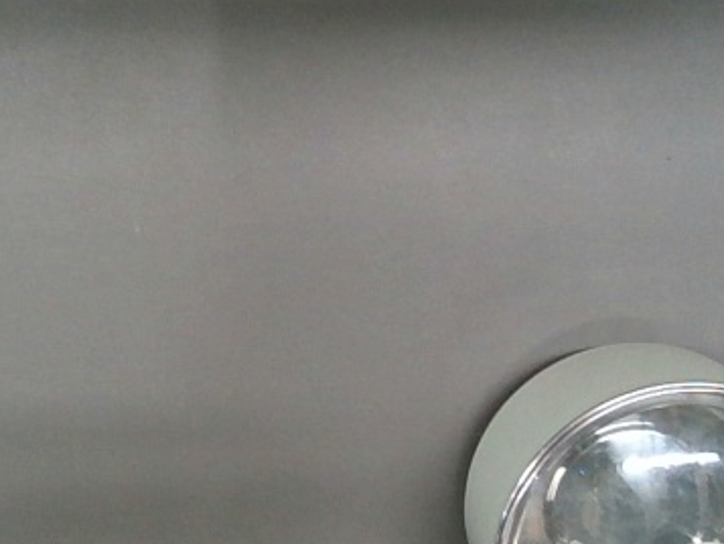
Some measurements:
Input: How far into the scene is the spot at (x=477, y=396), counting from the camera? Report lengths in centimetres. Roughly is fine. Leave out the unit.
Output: 61
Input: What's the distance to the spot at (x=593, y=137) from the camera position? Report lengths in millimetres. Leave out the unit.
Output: 596
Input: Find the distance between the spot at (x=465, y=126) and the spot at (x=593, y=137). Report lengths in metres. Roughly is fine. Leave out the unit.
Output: 0.10
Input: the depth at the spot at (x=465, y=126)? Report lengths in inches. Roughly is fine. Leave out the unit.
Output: 23
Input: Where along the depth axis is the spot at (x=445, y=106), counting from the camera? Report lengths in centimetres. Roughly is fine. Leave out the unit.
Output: 59
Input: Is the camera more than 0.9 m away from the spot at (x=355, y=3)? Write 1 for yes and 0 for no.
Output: 0
